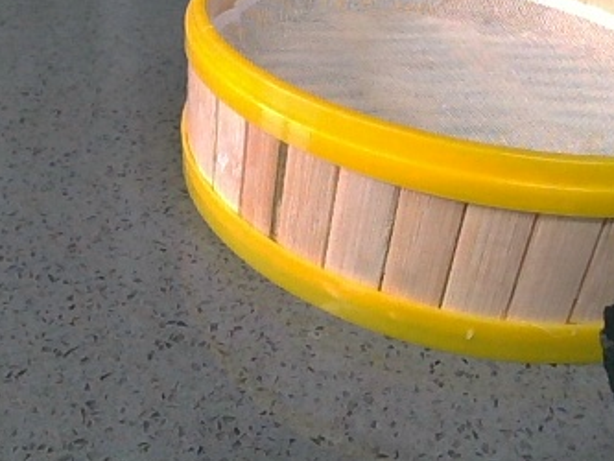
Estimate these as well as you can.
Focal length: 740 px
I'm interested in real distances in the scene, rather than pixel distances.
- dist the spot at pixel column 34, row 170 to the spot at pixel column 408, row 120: 14.6 centimeters.
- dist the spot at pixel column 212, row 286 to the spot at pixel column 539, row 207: 10.1 centimeters.
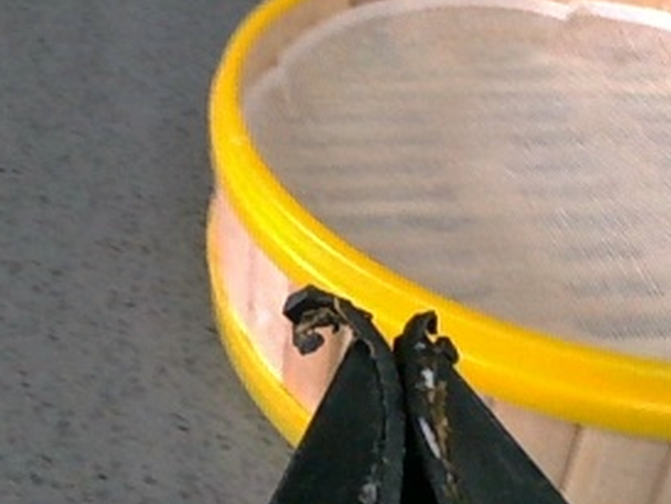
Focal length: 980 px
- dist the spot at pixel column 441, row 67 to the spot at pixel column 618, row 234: 10.1 centimeters.
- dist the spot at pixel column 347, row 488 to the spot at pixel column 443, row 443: 1.0 centimeters.
